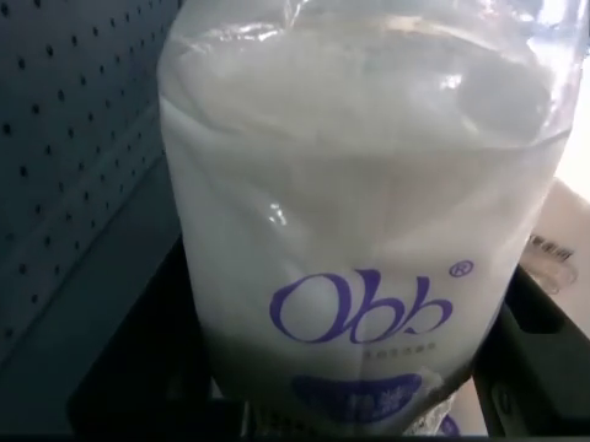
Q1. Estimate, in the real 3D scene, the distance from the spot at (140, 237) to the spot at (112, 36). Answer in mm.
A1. about 165 millimetres

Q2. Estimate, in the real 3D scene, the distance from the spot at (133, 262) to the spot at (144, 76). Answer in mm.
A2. about 183 millimetres

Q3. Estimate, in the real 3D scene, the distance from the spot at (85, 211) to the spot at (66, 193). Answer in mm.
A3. about 27 millimetres

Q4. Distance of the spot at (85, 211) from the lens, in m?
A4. about 0.315 metres

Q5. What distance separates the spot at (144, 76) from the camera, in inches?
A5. about 15.2 inches

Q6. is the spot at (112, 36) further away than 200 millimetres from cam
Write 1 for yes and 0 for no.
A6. 1

